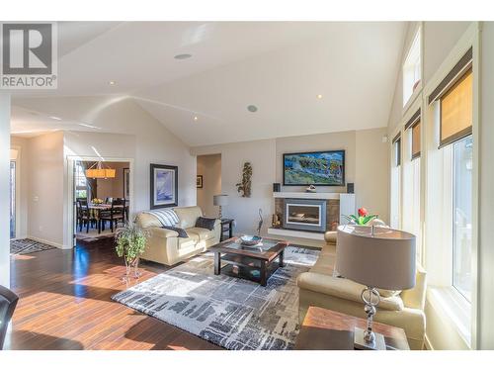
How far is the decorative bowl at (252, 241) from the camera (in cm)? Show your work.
Edges: (239, 239), (261, 241)
True size ≈ 37.0 cm
Size in the image = sqrt((261 - 239)^2 + (241 - 239)^2) = 22 px
Focal length ≈ 230 px
Depth = focal length * true size / size in the image = 230 * 37.0 / 22 = 386.8 cm
